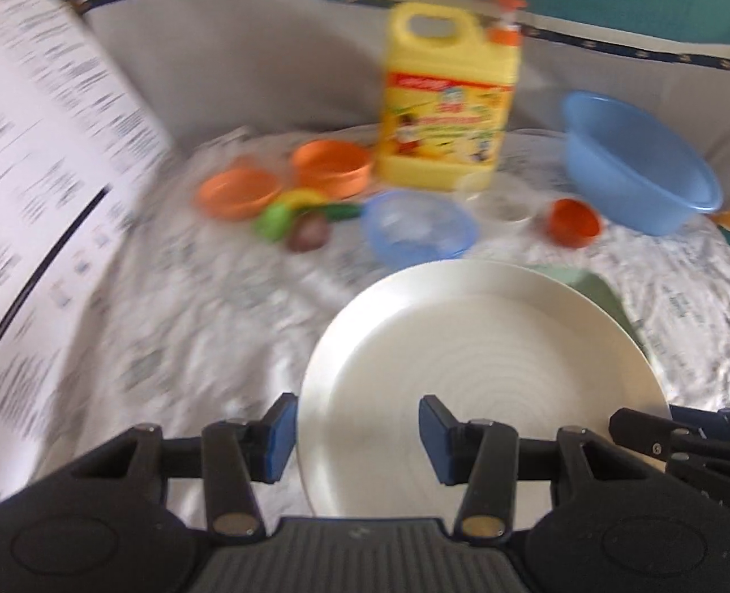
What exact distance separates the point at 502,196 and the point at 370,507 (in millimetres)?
452

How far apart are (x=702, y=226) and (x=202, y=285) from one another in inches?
28.84

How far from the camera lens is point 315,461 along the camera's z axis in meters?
0.15

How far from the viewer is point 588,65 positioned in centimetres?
52.3

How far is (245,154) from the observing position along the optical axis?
0.54 m

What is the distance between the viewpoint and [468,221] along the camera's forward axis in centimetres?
39.7

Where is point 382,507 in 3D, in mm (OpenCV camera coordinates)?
(7, 82, 148)

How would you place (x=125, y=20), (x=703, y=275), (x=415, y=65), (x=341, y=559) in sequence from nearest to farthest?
(x=341, y=559) → (x=415, y=65) → (x=703, y=275) → (x=125, y=20)

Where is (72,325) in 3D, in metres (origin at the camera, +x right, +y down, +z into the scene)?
(-0.290, 0.028, 0.345)

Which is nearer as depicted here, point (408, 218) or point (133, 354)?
point (133, 354)

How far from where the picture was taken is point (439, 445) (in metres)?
0.12

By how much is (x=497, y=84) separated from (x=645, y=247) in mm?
286

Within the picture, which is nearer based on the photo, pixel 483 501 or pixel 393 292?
pixel 483 501

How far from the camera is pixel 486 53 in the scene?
15.44 inches

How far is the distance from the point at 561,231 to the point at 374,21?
0.38 meters

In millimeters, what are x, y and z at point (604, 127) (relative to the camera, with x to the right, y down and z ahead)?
(396, -280, 574)

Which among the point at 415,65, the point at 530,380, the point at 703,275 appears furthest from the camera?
the point at 703,275

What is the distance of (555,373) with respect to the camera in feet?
0.62

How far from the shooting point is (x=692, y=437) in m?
0.13

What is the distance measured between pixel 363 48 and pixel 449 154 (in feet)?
0.71

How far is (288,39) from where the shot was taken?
1.711 ft

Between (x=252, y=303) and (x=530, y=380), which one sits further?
(x=252, y=303)

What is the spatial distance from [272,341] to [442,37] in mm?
370
